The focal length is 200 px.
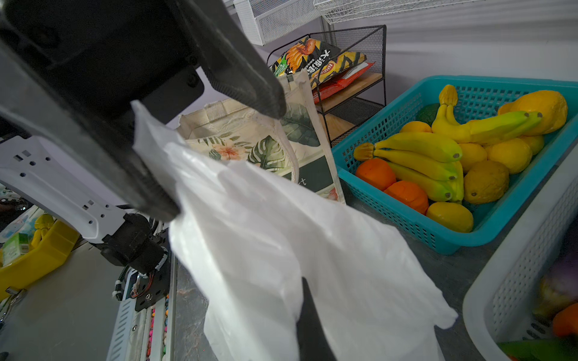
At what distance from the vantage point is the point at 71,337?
439mm

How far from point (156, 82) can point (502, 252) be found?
0.32 meters

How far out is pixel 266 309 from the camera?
0.226 ft

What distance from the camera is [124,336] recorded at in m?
0.40

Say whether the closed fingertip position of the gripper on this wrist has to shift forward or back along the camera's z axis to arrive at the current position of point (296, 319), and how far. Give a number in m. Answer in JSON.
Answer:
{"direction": "back", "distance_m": 0.026}

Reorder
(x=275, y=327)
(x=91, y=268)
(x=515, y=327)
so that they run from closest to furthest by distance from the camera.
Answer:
(x=275, y=327), (x=515, y=327), (x=91, y=268)

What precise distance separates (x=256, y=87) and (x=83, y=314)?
70.3 centimetres

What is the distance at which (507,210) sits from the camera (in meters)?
0.22

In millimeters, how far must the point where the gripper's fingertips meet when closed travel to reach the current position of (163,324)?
451

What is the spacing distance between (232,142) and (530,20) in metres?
0.50

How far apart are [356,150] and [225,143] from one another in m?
0.26

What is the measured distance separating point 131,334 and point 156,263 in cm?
12.4

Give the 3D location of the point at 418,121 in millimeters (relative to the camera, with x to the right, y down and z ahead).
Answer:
(274, -104, 439)

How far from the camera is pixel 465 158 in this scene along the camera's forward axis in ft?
1.16

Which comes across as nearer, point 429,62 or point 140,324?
point 140,324

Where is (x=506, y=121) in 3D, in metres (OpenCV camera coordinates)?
(0.317, -0.071, 0.299)

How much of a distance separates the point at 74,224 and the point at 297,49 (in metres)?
0.59

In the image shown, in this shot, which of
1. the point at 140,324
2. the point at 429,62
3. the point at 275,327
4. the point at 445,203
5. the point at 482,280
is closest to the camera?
the point at 275,327

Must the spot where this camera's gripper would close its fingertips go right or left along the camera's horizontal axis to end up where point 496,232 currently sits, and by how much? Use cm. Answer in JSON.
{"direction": "right", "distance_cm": 21.5}

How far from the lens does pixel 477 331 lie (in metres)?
0.17

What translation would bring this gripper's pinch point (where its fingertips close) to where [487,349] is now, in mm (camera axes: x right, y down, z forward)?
(155, 80, 66)

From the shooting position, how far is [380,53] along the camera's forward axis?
419 mm

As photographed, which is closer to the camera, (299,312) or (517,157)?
(299,312)

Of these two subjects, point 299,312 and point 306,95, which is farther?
point 306,95

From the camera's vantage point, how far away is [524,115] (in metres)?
0.29

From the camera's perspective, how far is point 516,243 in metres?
0.20

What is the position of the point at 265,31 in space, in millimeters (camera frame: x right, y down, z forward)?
(-68, -339, 518)
